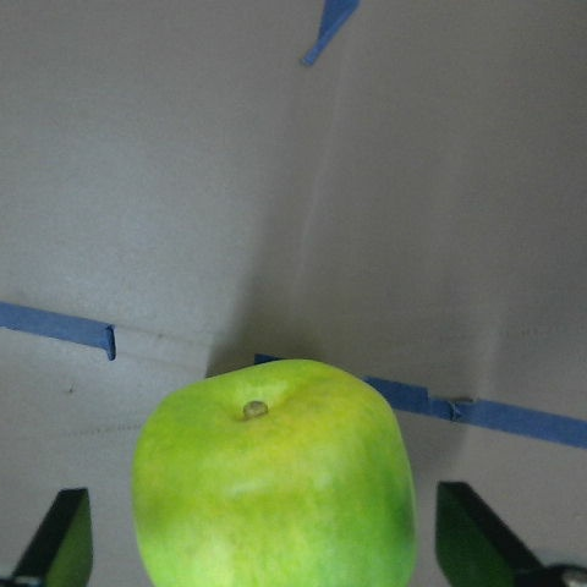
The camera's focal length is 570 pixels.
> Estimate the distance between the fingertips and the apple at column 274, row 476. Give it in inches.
approx 1.2 inches
